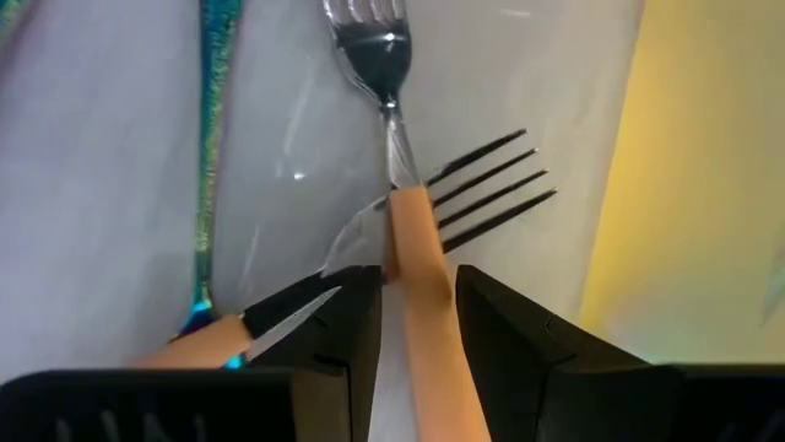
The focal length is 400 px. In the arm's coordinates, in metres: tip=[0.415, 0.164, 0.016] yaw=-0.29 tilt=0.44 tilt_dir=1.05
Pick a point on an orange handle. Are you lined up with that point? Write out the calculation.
Orange handle: pixel (417, 289)
Where the gripper would land: (432, 289)
Error right in the picture ≈ -0.004 m
Error up in the picture ≈ 0.001 m
Picture right, in the arm's axes = (cos(yaw), sin(yaw)) = (cos(-0.29), sin(-0.29)) = (0.958, -0.286)
Picture up, in the arm's axes = (-sin(yaw), cos(yaw)) = (0.286, 0.958)
Move = error right × picture right + error up × picture up = -0.004 × (0.958, -0.286) + 0.001 × (0.286, 0.958) = (-0.004, 0.002) m
Goal = tip + move = (0.415, 0.164) + (-0.004, 0.002) = (0.411, 0.166) m
Distance to move = √((-0.004)² + 0.002²) = 0.004 m
Lined up (within 0.02 m)? 0.004 < 0.02, so yes
